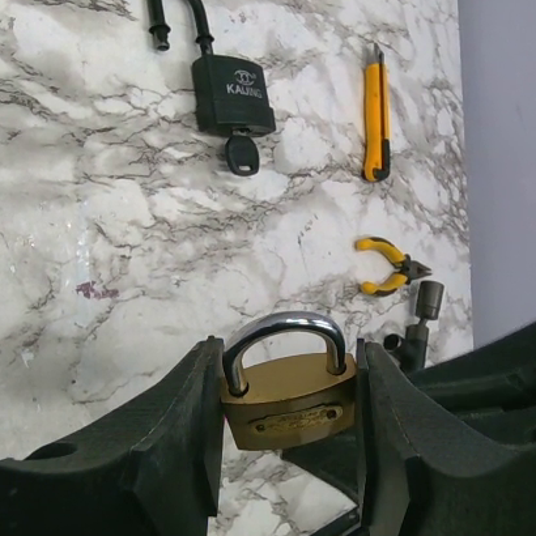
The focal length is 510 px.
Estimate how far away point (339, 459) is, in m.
0.16
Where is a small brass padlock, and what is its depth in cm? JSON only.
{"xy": [285, 395], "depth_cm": 12.8}
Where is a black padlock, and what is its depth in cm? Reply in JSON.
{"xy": [230, 94], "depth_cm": 34.2}
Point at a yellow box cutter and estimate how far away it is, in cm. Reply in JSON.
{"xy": [375, 114], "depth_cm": 52.2}
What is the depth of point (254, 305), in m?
0.39
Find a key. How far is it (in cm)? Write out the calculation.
Position in the image: (241, 157)
Opposite edges: (242, 136), (242, 175)
Size in pixels = 175 - 136 = 39 px
True size ≈ 2.7 cm
Depth = focal length × true size / size in pixels = 510 × 2.7 / 39 = 35.3 cm
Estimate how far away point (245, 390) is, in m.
0.13
